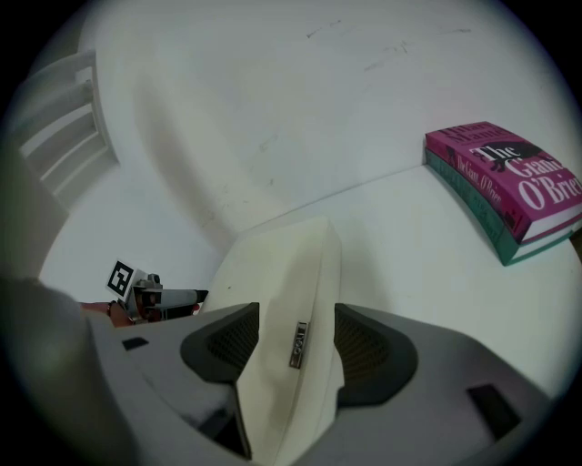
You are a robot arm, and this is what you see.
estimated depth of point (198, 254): 0.79 meters
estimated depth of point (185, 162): 0.36 meters
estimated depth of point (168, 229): 0.67 meters
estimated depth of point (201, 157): 0.34 meters
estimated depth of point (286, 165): 0.31 meters
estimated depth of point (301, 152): 0.28 meters
